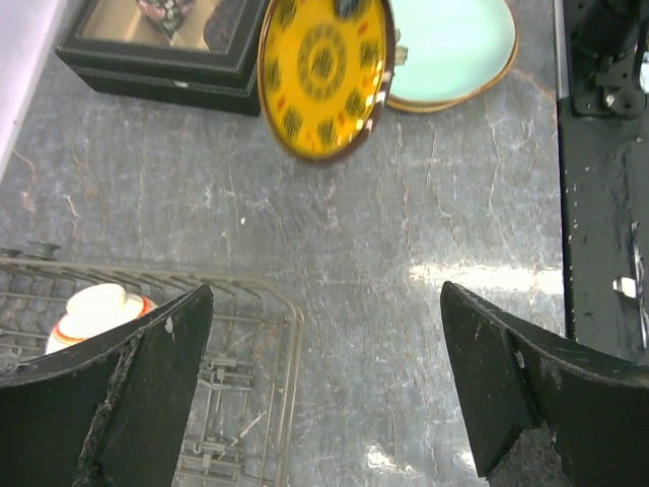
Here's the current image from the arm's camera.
The dish rack at (237, 433) lies ahead of the gripper tips, along the gripper axis, by 0.03 metres.
To reach the dish rack at (237, 433), the hand has to go left.
